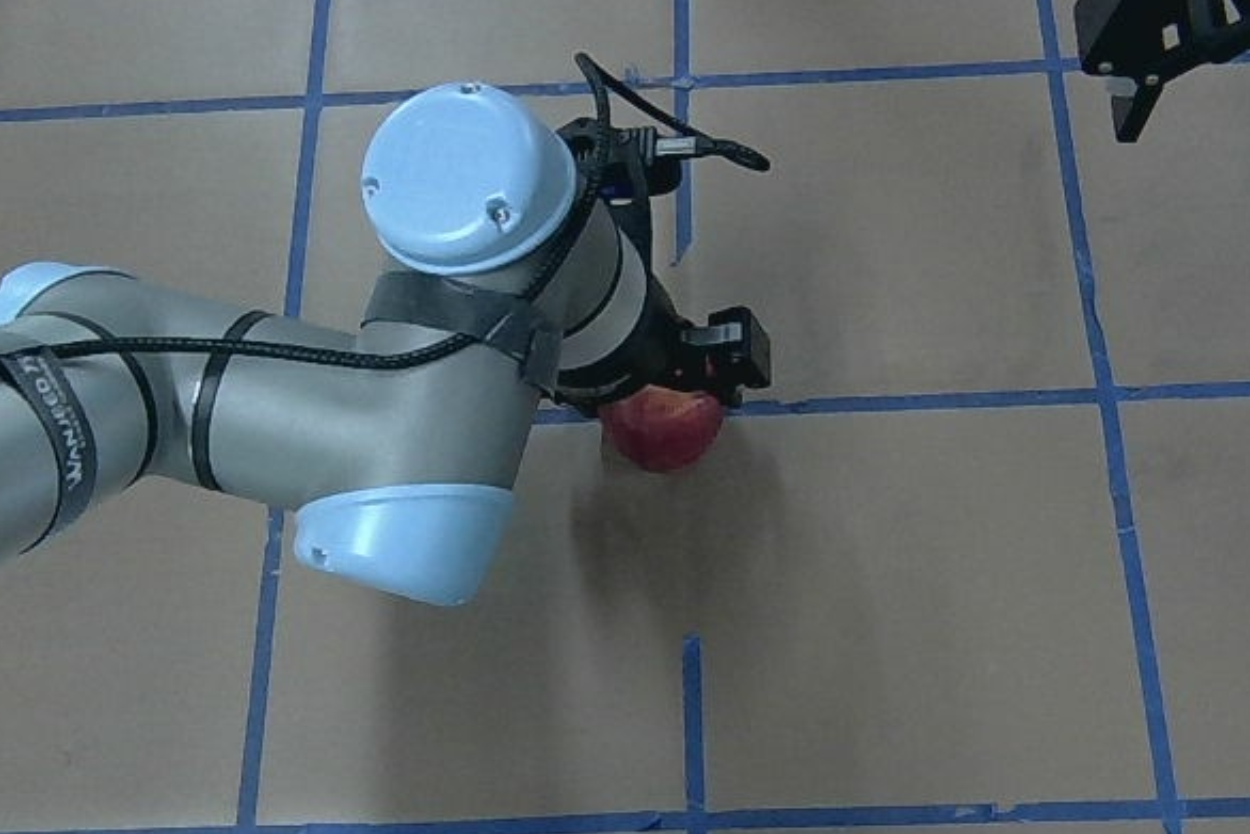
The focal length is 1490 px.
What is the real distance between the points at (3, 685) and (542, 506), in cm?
31.8
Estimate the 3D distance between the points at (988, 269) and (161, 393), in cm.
52.7
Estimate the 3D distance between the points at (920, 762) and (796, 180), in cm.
37.3
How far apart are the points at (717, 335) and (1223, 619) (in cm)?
32.5
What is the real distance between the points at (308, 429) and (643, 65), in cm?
50.7
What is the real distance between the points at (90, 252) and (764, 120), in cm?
44.0
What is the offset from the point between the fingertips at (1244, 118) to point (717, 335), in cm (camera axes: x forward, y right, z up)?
18.5, -19.1, -7.0
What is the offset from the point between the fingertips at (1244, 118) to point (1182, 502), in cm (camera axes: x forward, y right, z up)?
28.1, 7.6, -15.8
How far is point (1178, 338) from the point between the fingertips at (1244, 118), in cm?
33.9
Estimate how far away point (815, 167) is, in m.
0.949
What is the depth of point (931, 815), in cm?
77.5
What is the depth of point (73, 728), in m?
0.826
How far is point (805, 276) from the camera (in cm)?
91.6
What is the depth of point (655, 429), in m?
0.825
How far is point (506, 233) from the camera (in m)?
0.553
